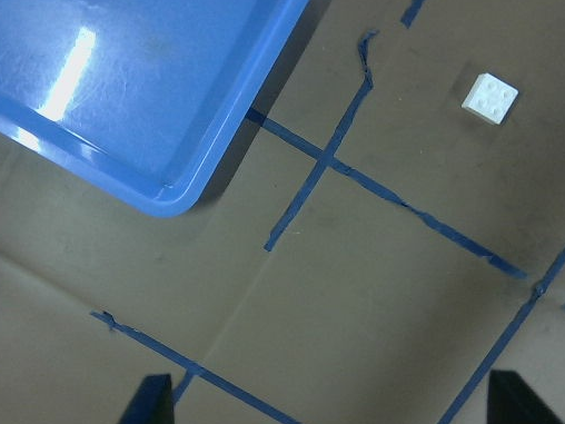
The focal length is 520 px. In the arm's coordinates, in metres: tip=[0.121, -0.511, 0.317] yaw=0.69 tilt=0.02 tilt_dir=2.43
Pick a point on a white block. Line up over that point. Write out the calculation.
White block: pixel (491, 98)
Where the gripper would land: (304, 229)
Gap right in the image ≈ 0.160 m
Gap up in the image ≈ 0.115 m
Image right, in the arm's axes = (cos(yaw), sin(yaw)) = (cos(0.69), sin(0.69)) = (0.771, 0.637)
Image up, in the arm's axes = (-sin(yaw), cos(yaw)) = (-0.637, 0.771)
Move = gap right × image right + gap up × image up = 0.160 × (0.771, 0.637) + 0.115 × (-0.637, 0.771) = (0.050, 0.191) m
Goal = tip + move = (0.121, -0.511) + (0.050, 0.191) = (0.171, -0.320) m
Distance to move = √(0.050² + 0.191²) = 0.197 m
Already lined up (within 0.02 m)? 0.197 ≥ 0.02, so no
